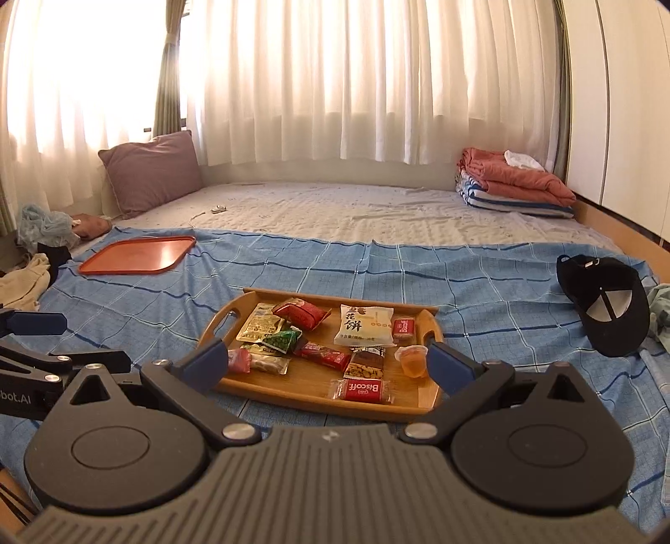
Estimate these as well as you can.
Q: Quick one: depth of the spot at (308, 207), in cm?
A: Around 126.6 cm.
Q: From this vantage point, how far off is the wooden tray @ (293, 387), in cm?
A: Around 39.5 cm.
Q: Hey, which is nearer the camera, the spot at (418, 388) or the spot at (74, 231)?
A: The spot at (418, 388).
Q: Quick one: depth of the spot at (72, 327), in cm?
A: Around 48.2 cm.
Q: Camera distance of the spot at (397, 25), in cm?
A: Around 123.7 cm.
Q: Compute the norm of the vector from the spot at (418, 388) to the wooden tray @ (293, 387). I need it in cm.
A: Around 16.8 cm.
